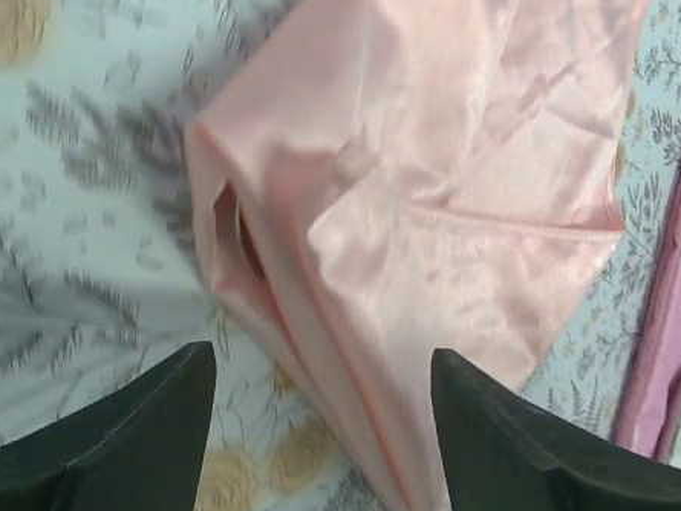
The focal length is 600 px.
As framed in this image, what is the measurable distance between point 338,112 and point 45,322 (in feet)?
0.324

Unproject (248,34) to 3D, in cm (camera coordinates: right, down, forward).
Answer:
(-2.8, -6.7, 18.4)

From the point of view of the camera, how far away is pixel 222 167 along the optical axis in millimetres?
150

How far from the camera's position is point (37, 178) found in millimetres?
147

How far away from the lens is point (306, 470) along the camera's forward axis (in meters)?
0.232

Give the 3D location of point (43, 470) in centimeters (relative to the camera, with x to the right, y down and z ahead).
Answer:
(-3.6, 2.6, 7.1)

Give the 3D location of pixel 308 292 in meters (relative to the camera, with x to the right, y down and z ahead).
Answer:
(-0.009, 0.011, 0.170)

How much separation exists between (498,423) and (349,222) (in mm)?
82

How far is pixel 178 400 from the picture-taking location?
115 mm

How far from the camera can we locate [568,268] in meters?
0.321

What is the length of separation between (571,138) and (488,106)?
8.3 cm

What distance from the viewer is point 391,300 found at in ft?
0.626

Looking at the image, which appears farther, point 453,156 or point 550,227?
point 550,227

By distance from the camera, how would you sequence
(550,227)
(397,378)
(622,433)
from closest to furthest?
(397,378) → (550,227) → (622,433)

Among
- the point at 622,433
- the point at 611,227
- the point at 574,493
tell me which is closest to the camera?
the point at 574,493

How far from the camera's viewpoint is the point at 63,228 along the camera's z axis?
0.154 metres

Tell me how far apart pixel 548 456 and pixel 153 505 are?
64 millimetres

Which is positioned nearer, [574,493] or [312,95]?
[574,493]

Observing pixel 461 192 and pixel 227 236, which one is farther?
pixel 461 192

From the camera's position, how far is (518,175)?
302mm

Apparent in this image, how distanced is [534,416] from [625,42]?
328mm

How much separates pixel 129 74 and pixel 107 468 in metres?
0.115

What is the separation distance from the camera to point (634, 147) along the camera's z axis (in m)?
0.406
